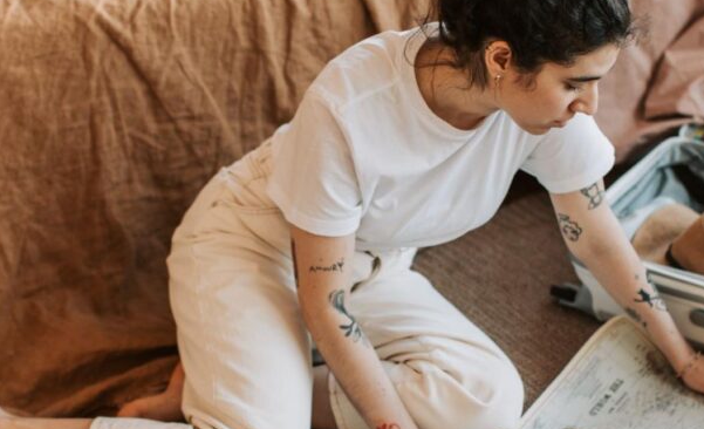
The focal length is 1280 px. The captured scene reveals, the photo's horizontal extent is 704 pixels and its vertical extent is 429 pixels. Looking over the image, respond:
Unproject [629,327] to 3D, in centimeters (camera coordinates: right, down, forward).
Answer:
(41, 17, 189)

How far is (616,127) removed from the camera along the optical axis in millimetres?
2252

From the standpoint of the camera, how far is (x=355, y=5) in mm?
1971

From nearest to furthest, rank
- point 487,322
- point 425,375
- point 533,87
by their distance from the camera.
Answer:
point 533,87 < point 425,375 < point 487,322

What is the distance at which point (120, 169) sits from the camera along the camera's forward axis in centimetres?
185

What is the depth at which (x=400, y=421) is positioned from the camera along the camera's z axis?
1584mm

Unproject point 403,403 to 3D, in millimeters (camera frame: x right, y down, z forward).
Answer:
(67, 244, 1643)

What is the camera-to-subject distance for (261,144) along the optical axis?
180cm

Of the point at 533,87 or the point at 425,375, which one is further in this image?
the point at 425,375

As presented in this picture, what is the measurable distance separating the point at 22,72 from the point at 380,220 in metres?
0.56

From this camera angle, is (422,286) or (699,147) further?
(699,147)

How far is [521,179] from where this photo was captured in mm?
2314

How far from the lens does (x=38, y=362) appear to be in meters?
1.81

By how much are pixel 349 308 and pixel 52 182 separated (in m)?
0.48

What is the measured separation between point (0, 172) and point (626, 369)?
3.04 ft

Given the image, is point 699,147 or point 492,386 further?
point 699,147

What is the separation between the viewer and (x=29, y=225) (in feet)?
5.96

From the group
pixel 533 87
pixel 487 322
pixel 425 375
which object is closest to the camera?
pixel 533 87

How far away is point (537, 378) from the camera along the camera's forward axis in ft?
6.10

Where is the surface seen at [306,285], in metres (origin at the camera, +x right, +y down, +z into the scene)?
(-0.06, 0.09, 1.55)

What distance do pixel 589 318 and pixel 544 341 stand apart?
10 cm

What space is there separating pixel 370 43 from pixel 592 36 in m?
0.31

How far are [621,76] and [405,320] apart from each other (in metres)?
0.75
